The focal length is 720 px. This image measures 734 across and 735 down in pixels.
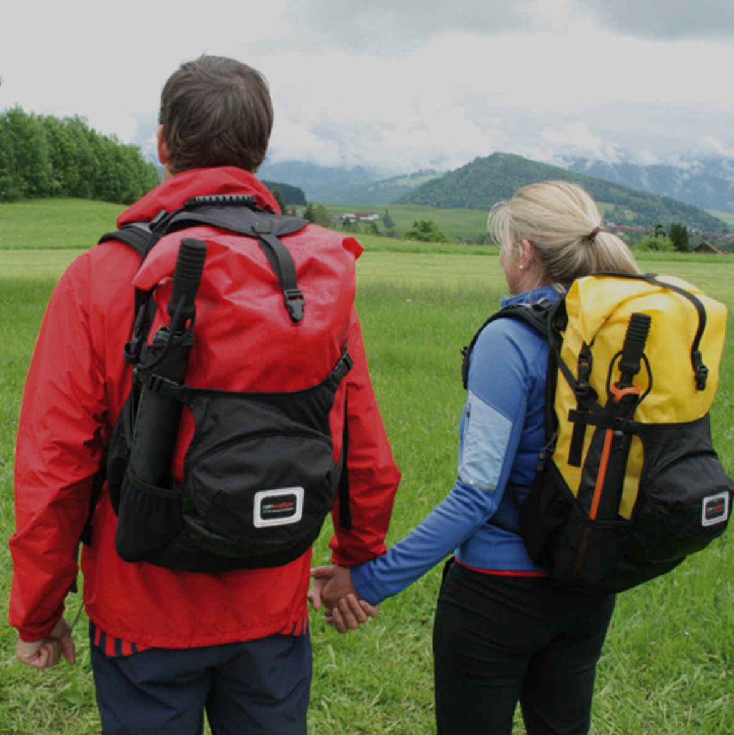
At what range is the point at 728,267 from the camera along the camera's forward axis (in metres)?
33.7

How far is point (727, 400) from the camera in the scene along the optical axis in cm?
804

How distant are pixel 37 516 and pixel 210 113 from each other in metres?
1.07

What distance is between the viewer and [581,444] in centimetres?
189

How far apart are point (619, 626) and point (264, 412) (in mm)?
3055

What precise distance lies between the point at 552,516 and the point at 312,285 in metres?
0.93

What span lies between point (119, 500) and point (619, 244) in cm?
156

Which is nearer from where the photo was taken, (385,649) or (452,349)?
(385,649)

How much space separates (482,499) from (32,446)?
1.19 meters

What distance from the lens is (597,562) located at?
1921 mm

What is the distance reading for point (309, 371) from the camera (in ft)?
5.28

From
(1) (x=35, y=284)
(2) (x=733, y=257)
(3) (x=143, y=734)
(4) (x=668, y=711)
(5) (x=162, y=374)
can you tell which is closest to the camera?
(5) (x=162, y=374)

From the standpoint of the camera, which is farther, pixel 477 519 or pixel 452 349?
pixel 452 349

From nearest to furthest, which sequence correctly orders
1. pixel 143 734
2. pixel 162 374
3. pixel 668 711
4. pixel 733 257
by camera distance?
pixel 162 374 < pixel 143 734 < pixel 668 711 < pixel 733 257

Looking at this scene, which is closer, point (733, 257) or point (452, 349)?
point (452, 349)

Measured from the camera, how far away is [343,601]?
7.56 feet

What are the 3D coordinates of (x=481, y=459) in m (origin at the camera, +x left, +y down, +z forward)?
(-0.32, 0.26, 2.01)

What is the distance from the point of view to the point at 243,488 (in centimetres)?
155

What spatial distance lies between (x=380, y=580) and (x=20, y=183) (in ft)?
285

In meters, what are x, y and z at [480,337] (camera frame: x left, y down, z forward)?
(-0.33, -0.09, 2.11)

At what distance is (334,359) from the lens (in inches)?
66.5

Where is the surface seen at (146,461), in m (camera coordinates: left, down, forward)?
(0.48, 0.20, 1.57)

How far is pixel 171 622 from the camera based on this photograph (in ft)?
5.95
